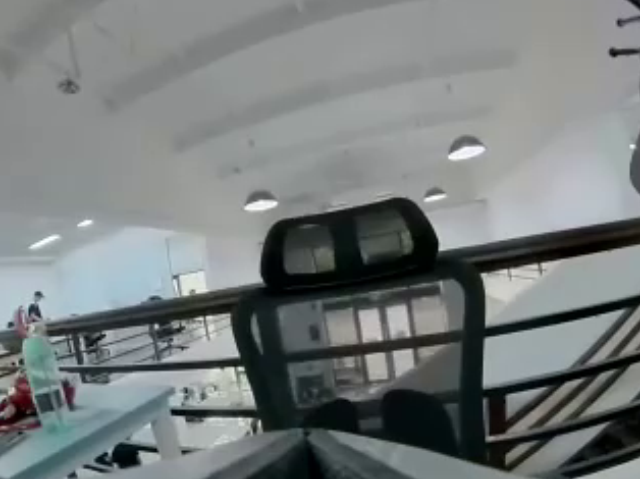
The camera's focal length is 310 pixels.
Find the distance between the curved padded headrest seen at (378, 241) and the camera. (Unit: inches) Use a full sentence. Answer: Measured from the camera, the curved padded headrest seen at (378, 241) is 24.5 inches away.
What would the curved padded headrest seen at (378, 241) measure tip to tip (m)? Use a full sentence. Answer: A ruler laid along the curved padded headrest seen at (378, 241) would read about 0.346 metres.
